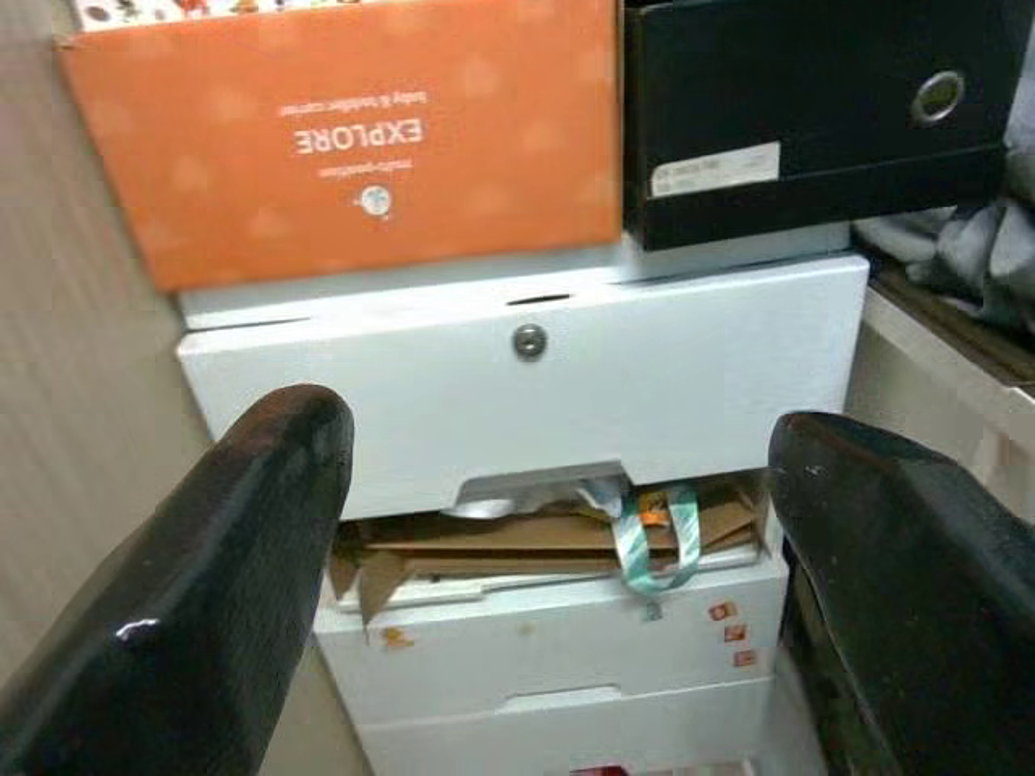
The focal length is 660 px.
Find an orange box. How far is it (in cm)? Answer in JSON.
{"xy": [296, 144], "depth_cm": 35.5}
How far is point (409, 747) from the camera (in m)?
0.649
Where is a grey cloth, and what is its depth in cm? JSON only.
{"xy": [967, 251], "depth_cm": 35.8}
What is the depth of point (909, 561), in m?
0.067
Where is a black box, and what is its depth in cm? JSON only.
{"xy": [838, 109], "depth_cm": 34.7}
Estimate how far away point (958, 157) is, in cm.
36.6
